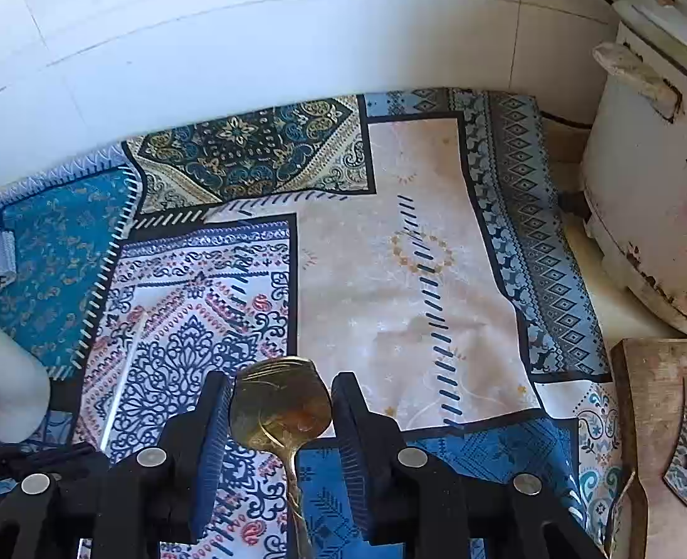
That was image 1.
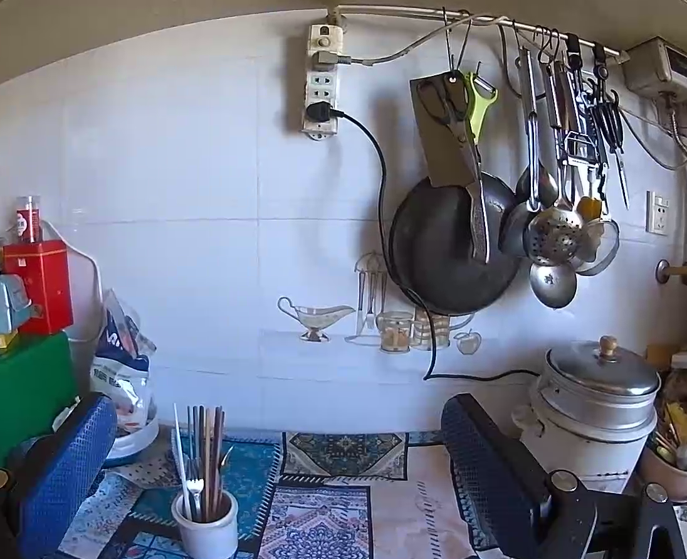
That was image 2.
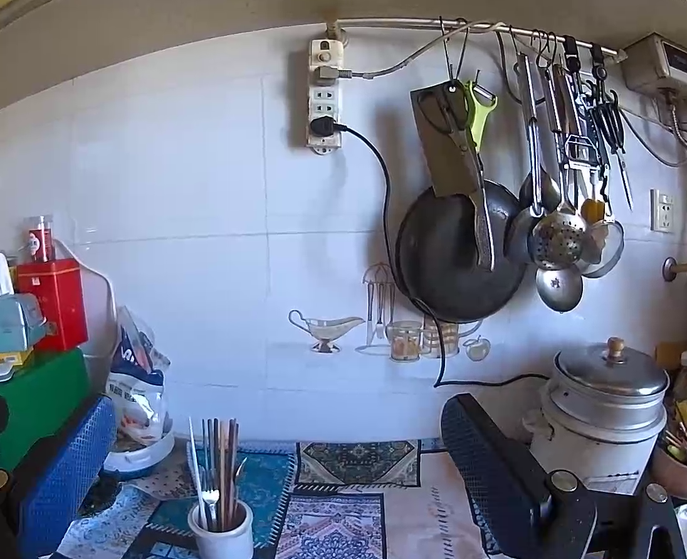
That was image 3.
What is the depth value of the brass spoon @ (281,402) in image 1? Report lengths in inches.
4.5 inches.
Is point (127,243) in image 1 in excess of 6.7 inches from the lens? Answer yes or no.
Yes.
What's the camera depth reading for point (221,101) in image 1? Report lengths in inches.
13.0 inches.
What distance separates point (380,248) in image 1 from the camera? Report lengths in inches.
12.1 inches.
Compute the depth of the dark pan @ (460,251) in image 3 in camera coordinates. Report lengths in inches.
22.6 inches.
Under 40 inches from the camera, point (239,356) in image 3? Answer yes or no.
Yes.
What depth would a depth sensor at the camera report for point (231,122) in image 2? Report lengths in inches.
24.1 inches.
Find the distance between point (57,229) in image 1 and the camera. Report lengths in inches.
13.9 inches.
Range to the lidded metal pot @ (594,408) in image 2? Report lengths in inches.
18.2 inches.
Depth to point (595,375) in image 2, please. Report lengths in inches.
19.2 inches.
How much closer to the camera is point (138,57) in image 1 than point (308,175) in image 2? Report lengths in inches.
13.9 inches.
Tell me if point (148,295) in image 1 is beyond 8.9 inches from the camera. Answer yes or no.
Yes.
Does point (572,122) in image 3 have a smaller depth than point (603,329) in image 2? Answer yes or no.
Yes.
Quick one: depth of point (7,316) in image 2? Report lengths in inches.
19.2 inches.
